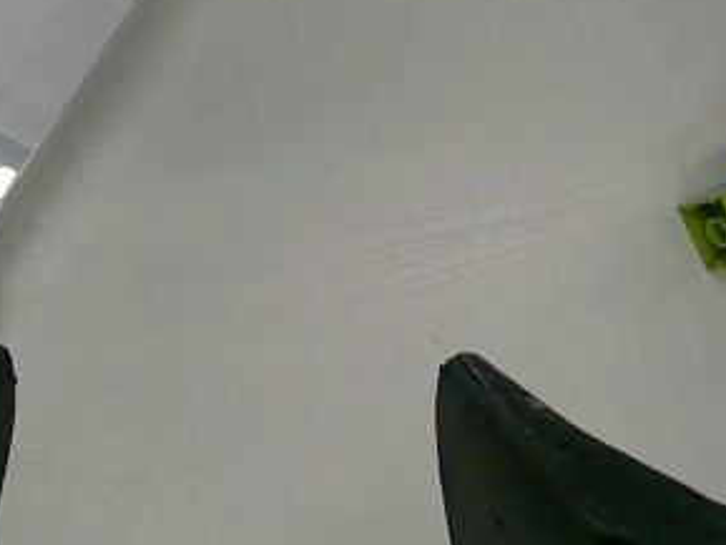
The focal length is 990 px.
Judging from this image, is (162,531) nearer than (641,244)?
Yes

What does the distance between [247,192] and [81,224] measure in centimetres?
6.7

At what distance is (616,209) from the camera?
17.19 inches

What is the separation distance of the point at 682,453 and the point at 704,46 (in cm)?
18.1

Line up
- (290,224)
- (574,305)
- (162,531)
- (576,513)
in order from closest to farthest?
(576,513) < (162,531) < (290,224) < (574,305)

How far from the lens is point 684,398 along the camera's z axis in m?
0.44

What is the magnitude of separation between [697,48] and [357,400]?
0.22 m

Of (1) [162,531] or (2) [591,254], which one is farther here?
(2) [591,254]

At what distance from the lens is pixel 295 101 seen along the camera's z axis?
1.315 ft

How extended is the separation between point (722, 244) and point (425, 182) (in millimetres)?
129

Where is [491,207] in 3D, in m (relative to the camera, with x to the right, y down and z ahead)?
(0.053, -0.027, 0.420)

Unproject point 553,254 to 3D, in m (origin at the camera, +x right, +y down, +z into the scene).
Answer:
(0.080, -0.008, 0.426)

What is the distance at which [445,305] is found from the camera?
41.0cm

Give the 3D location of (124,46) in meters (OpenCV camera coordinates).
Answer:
(-0.095, -0.090, 0.383)

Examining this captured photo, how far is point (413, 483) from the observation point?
1.306 ft

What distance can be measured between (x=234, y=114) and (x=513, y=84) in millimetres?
122

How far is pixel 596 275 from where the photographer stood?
431 millimetres

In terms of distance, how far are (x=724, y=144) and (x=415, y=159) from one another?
146 millimetres

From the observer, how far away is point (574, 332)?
425 mm

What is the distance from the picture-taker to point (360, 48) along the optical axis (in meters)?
0.41

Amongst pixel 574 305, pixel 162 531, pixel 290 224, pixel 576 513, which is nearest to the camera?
pixel 576 513

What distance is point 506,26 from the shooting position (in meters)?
0.43

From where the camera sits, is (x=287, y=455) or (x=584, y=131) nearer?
(x=287, y=455)
